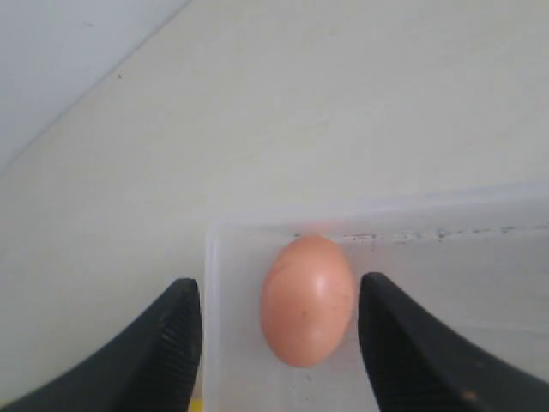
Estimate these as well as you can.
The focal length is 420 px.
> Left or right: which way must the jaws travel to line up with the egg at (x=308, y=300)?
Right, no doubt.
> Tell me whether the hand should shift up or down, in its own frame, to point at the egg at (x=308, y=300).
Shift down.
